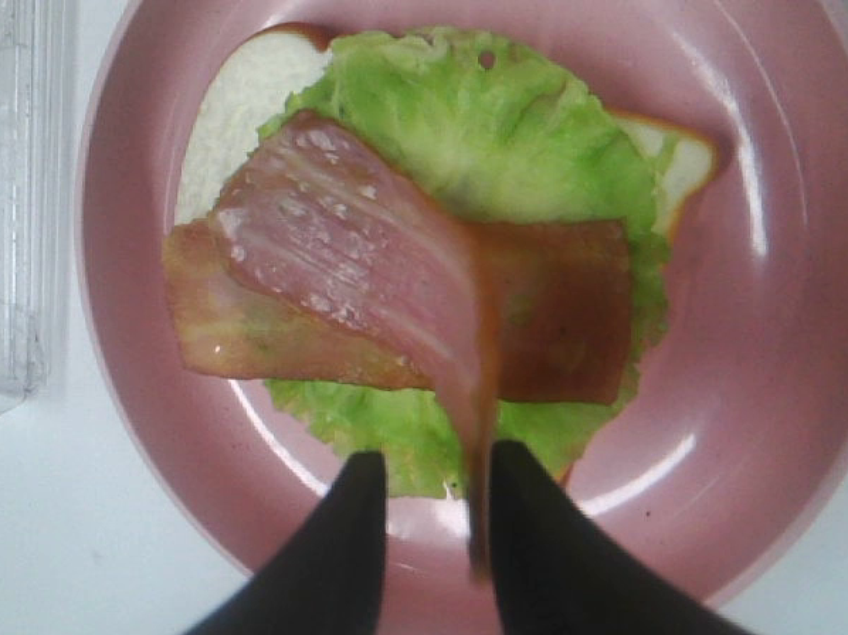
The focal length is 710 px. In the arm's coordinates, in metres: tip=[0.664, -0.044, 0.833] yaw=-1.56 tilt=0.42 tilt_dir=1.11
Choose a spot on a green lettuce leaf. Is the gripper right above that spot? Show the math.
Green lettuce leaf: at (488, 124)
Spot straight below the gripper: (502, 408)
Error right in the image: about -0.005 m
Error up in the image: about 0.067 m
Image right, in the arm's axes = (cos(yaw), sin(yaw)) = (cos(-1.56), sin(-1.56)) = (0.011, -1.000)
Image up, in the arm's axes = (-sin(yaw), cos(yaw)) = (1.000, 0.011)
Move = error right * image right + error up * image up = -0.005 * (0.011, -1.000) + 0.067 * (1.000, 0.011) = (0.067, 0.006) m
Goal = tip + move = (0.664, -0.044) + (0.067, 0.006) = (0.731, -0.038) m
Length of the move = sqrt(0.067^2 + 0.006^2) = 0.067 m
Lined up (within 0.02 m)? 0.067 >= 0.02, so no
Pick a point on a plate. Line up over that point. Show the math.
Plate: at (740, 433)
Spot straight below the gripper: (502, 408)
Error right in the image: about 0.054 m
Error up in the image: about -0.005 m
Image right, in the arm's axes = (cos(yaw), sin(yaw)) = (cos(-1.56), sin(-1.56)) = (0.011, -1.000)
Image up, in the arm's axes = (-sin(yaw), cos(yaw)) = (1.000, 0.011)
Move = error right * image right + error up * image up = 0.054 * (0.011, -1.000) + (-0.005) * (1.000, 0.011) = (-0.004, -0.054) m
Goal = tip + move = (0.664, -0.044) + (-0.004, -0.054) = (0.660, -0.098) m
Length of the move = sqrt((-0.004)^2 + (-0.054)^2) = 0.054 m
Lined up to begin with (within 0.02 m)? 0.054 >= 0.02, so no
